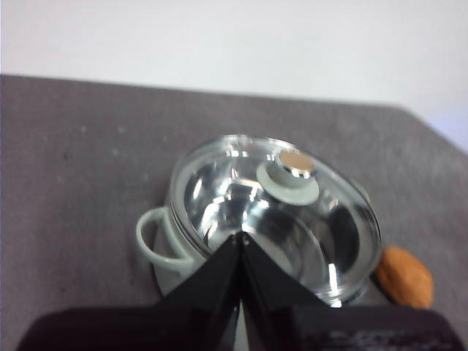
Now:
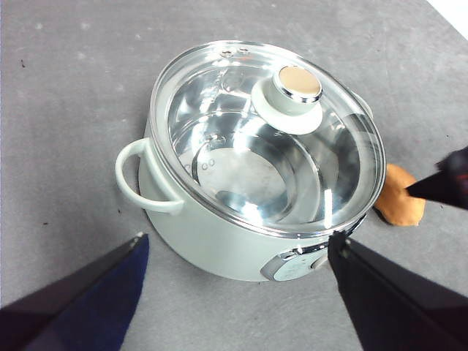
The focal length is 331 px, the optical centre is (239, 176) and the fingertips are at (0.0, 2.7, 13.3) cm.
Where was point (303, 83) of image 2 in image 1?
[300, 162]
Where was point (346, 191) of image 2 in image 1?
[347, 262]
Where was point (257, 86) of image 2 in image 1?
[261, 167]
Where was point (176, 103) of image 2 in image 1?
[193, 183]
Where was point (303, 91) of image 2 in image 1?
[300, 168]
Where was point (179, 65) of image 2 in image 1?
[197, 154]
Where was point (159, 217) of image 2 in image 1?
[168, 279]
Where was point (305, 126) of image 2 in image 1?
[304, 197]
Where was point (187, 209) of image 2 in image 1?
[195, 267]
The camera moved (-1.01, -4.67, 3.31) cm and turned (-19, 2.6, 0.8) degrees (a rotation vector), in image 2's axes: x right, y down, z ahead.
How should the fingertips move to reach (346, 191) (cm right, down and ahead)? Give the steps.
Match in image 1: (347, 262)
Lens distortion: small
With the camera's turn undone = (347, 262) rotated by (19, -2.6, -0.8) degrees = (328, 149)
Disparity in y = 149 - 191 = -42 px
Pixels from centre = 149 - 176 = -27 px
Depth = (focal length * move down - pixels from centre * move ahead) / disparity = (331 * (-4.67) - (-27) * 3.31) / (-42) = (-1545.77 - (-89.37)) / (-42) = -1456.4 / (-42) = 34.7 cm
Right of the camera = (x - centre x) * depth / focal length = (346 - 239) * 34.7 / 331 = 11.2 cm
Down from the camera = (y - centre y) * depth / focal length = (191 - 176) * 34.7 / 331 = 1.6 cm
Offset = (right, down, depth) - fingertips = (11.2, 1.6, 34.7) - (0.0, 2.7, 13.3) = (11.2, -1.1, 21.4) cm
Between the fingers? no
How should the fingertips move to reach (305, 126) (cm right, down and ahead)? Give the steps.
Match in image 1: (304, 197)
Lens distortion: small
With the camera's turn undone = (304, 197) rotated by (19, -2.6, -0.8) degrees = (290, 84)
Disparity in y = 84 - 126 = -42 px
Pixels from centre = 84 - 176 = -92 px
Depth = (focal length * move down - pixels from centre * move ahead) / disparity = (331 * (-4.67) - (-92) * 3.31) / (-42) = (-1545.77 - (-304.52)) / (-42) = -1241.25 / (-42) = 29.6 cm
Right of the camera = (x - centre x) * depth / focal length = (305 - 239) * 29.6 / 331 = 5.9 cm
Down from the camera = (y - centre y) * depth / focal length = (126 - 176) * 29.6 / 331 = -4.5 cm
Offset = (right, down, depth) - fingertips = (5.9, -4.5, 29.6) - (0.0, 2.7, 13.3) = (5.9, -7.2, 16.3) cm
Between the fingers? no
